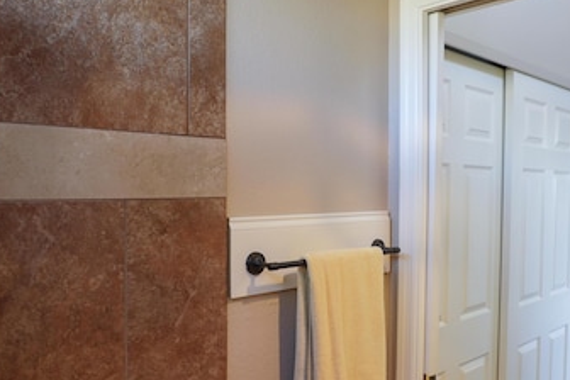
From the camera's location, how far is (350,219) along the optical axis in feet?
4.60

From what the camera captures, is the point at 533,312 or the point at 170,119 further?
the point at 533,312

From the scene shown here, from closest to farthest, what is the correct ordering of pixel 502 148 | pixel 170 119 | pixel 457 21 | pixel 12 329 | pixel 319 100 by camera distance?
1. pixel 12 329
2. pixel 170 119
3. pixel 319 100
4. pixel 457 21
5. pixel 502 148

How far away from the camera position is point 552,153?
248 cm

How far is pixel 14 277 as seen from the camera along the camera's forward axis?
83cm

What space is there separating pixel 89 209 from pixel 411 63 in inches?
40.6

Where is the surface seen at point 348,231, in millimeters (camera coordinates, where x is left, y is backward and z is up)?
(-182, -1396, -121)

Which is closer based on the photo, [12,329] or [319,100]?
[12,329]

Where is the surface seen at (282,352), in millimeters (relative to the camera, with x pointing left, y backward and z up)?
(7, -1252, -424)

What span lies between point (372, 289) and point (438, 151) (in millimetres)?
487

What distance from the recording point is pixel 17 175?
827 mm

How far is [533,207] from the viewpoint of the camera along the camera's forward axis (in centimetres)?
236

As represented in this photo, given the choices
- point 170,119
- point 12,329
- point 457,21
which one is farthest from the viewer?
point 457,21

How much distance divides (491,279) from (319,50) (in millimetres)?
1373

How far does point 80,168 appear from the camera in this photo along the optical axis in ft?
2.93

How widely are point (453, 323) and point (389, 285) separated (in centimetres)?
58

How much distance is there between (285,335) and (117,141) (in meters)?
0.66

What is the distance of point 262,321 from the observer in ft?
3.95

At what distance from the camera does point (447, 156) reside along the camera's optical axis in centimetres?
189

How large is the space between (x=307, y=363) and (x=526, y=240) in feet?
5.13

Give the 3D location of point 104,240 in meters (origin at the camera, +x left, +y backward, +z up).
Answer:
(0.35, -0.92, -0.10)

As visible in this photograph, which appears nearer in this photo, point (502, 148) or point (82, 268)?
point (82, 268)

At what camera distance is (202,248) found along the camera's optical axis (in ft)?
3.49
